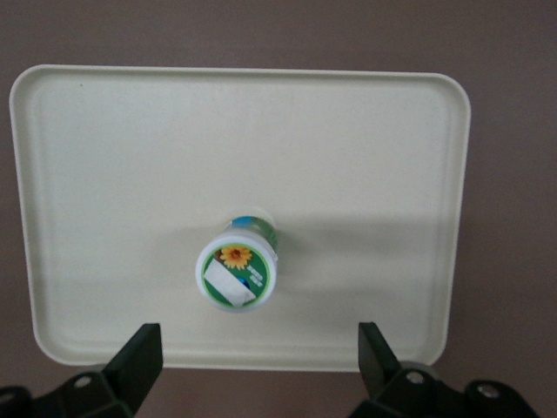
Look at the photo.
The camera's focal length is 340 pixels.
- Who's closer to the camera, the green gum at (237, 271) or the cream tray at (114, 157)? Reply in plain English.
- In the depth comparison of the green gum at (237, 271) and the cream tray at (114, 157), the closer one is the green gum.
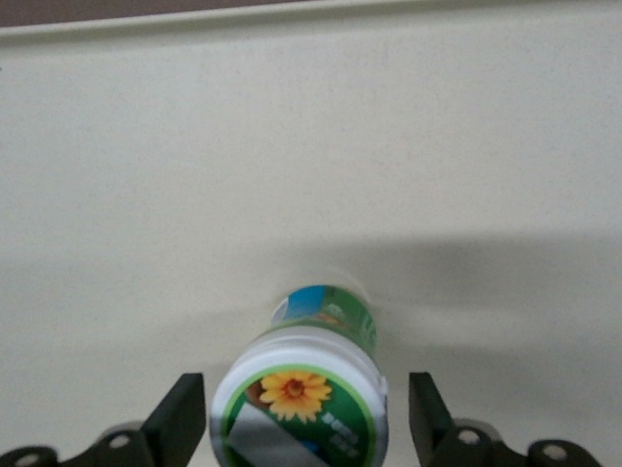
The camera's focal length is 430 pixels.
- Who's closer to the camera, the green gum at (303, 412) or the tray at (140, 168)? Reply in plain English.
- In the depth comparison of the green gum at (303, 412) and the tray at (140, 168), the closer one is the green gum.
